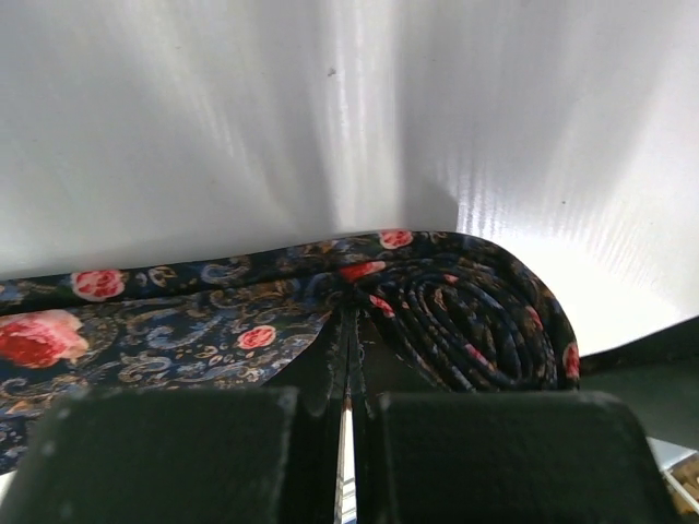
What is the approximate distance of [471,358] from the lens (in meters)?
0.13

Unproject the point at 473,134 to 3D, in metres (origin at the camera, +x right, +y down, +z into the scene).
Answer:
(0.036, -0.039, 0.127)

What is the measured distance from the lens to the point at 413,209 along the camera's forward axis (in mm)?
136

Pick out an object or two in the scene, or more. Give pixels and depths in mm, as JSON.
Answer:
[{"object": "flat length", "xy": [164, 328], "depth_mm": 124}, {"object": "roll", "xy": [470, 317], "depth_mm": 136}]

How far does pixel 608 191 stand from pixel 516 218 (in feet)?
0.16

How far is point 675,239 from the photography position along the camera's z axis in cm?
22.2

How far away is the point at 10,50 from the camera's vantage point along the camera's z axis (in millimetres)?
75

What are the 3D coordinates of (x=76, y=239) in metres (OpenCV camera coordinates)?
(-0.067, -0.005, 0.100)

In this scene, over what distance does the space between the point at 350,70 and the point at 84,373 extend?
4.46 inches

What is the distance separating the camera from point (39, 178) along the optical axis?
0.09m

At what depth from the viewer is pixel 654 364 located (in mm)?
103

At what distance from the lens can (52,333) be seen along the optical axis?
0.372 ft

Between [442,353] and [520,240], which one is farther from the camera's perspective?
[520,240]

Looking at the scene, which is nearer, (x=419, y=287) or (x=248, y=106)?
(x=248, y=106)

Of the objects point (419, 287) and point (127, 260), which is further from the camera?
point (419, 287)

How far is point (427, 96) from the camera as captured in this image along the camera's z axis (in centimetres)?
11.3

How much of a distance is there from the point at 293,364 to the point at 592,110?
5.06 inches

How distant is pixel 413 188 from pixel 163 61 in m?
0.08
